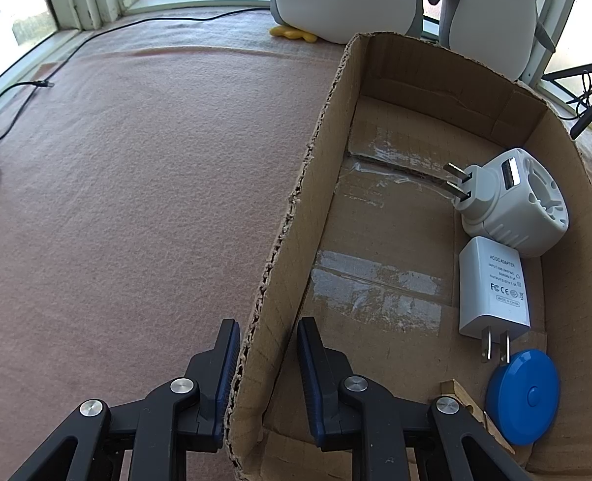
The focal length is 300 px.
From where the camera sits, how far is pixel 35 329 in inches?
4.66

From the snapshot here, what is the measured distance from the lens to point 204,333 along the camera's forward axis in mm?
131

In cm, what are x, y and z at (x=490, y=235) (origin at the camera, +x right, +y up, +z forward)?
(10.5, 0.3, 13.9)

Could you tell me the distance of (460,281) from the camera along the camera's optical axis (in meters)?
0.142

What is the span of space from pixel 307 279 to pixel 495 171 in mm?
121

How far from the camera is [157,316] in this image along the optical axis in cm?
13.3

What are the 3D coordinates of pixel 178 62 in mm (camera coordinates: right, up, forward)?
(-115, 184, 255)

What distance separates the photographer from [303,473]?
94mm

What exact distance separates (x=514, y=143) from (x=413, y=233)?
0.521ft

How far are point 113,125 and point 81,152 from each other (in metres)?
0.035

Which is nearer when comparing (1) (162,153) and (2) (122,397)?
(2) (122,397)

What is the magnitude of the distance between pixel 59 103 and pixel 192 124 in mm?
185

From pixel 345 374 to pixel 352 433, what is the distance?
0.076 feet

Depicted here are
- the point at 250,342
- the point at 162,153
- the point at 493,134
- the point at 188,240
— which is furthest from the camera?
the point at 493,134

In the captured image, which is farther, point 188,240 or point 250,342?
point 188,240

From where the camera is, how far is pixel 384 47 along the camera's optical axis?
0.189 meters

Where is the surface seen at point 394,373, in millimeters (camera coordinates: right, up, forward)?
(45, -59, 122)

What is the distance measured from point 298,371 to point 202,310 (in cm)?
5.4

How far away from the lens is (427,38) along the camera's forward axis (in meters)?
0.337

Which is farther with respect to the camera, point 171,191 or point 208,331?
point 171,191

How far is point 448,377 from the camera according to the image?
0.122m

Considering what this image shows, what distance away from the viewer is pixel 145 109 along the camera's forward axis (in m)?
0.213

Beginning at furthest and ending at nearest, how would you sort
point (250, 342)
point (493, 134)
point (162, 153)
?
point (493, 134), point (162, 153), point (250, 342)
